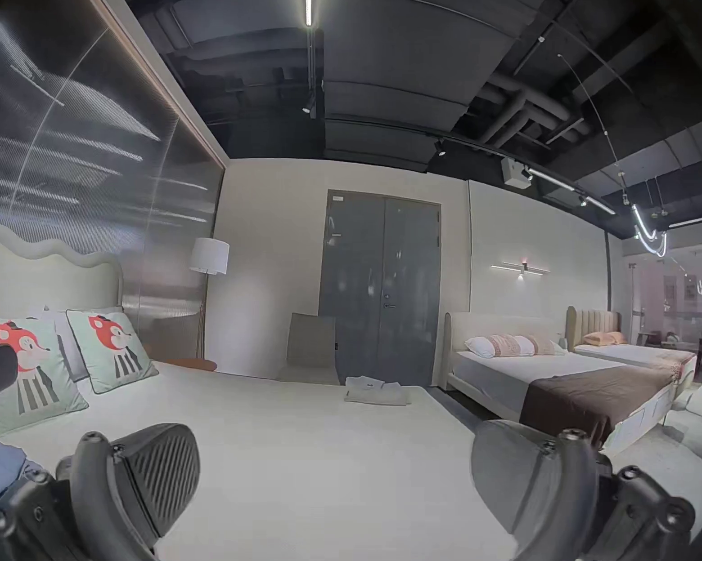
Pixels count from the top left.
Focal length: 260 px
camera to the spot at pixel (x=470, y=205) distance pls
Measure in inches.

Estimated at 126.9 in.

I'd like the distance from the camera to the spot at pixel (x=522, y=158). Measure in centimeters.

Somewhere near 242.9 cm.

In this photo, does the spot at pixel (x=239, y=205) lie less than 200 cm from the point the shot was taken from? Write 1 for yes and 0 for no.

0

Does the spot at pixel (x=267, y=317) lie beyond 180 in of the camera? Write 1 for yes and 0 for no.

0

